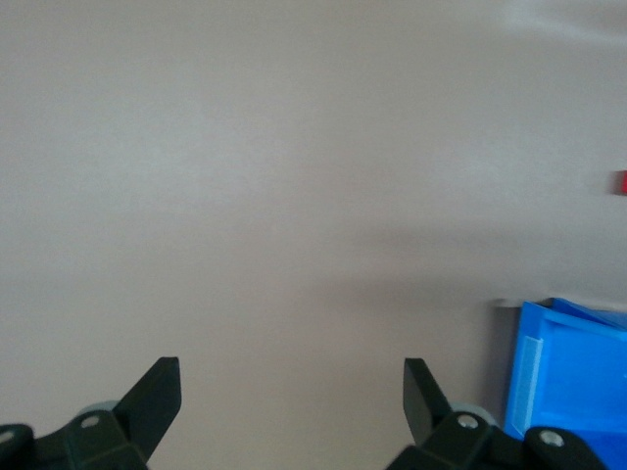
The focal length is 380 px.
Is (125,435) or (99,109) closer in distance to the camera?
(125,435)

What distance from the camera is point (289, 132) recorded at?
561 mm

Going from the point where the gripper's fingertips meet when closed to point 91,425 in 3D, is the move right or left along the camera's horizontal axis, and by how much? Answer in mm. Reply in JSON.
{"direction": "left", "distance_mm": 51}

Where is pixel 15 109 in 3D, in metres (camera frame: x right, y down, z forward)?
(-0.437, -0.189, 0.546)

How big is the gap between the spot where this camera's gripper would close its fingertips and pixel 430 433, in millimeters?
67

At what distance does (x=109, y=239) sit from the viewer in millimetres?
576

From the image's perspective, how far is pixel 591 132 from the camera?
0.577 m

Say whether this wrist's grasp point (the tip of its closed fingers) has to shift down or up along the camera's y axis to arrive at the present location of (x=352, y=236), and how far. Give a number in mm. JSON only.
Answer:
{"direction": "up", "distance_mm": 66}

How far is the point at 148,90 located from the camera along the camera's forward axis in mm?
546

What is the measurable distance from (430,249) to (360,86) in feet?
0.875

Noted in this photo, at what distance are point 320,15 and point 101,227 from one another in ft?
1.481

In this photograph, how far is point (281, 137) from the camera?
56.1 cm

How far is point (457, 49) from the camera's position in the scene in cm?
55.3

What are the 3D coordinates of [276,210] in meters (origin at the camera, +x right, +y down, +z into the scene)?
(-0.061, -0.044, 0.580)

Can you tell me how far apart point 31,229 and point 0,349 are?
0.200 metres

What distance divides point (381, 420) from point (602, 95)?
612 millimetres

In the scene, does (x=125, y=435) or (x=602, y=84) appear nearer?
(x=125, y=435)

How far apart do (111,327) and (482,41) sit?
715 mm

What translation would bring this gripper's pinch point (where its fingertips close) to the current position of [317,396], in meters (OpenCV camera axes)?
(0.013, 0.192, 0.450)

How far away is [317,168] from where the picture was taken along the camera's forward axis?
57.1 cm

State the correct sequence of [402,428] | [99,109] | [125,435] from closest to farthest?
[125,435] → [99,109] → [402,428]

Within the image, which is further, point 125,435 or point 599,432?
point 599,432

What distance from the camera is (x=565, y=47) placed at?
0.560 metres

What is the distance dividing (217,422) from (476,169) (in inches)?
22.63

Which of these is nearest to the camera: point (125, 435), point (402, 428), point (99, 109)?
point (125, 435)

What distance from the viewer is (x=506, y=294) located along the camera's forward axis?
599 mm

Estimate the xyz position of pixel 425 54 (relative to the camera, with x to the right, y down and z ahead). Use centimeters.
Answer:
(16.0, -27.1, 55.3)
